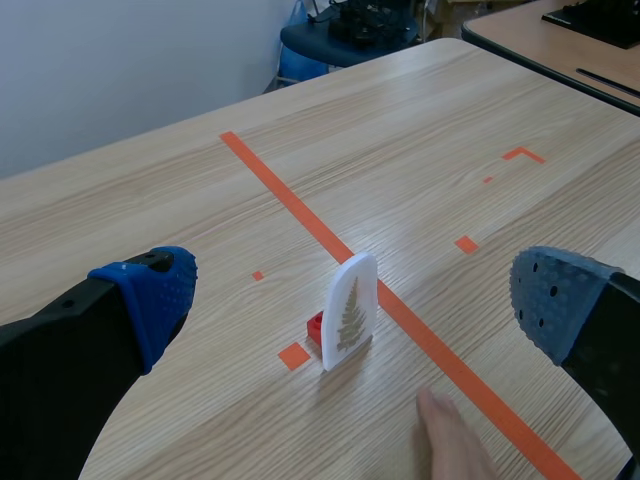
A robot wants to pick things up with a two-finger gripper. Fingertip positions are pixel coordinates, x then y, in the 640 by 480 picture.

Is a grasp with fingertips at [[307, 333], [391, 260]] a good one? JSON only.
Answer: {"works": true}

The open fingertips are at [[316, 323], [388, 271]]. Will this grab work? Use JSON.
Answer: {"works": true}

